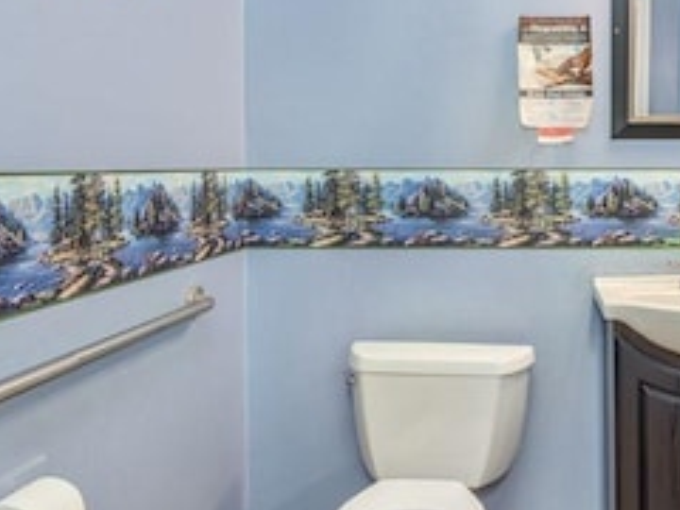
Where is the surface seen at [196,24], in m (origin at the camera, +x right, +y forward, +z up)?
(-0.33, 1.94, 0.59)

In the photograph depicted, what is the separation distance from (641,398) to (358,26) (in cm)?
131

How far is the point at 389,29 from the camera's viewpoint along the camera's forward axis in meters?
2.09

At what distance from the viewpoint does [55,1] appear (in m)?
1.40

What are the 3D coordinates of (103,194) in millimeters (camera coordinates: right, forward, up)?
(-432, 1579, 126)

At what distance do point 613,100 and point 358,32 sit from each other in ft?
2.53

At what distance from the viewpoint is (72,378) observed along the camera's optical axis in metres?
1.50

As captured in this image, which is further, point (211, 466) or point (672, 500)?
point (211, 466)

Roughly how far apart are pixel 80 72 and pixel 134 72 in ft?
0.65

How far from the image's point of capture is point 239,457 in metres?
2.28

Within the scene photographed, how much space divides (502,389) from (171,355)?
0.80 metres

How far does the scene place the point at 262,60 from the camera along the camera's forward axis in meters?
2.20

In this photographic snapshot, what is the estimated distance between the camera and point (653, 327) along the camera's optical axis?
1668mm

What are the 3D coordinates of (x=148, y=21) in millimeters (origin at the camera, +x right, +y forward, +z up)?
(-391, 1713, 518)

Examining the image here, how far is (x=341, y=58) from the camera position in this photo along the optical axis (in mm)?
2143

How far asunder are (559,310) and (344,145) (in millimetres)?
798

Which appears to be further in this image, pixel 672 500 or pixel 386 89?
pixel 386 89

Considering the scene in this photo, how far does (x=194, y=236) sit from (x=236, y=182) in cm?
32

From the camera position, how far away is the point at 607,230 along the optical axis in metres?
1.97

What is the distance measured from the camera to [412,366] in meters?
1.90
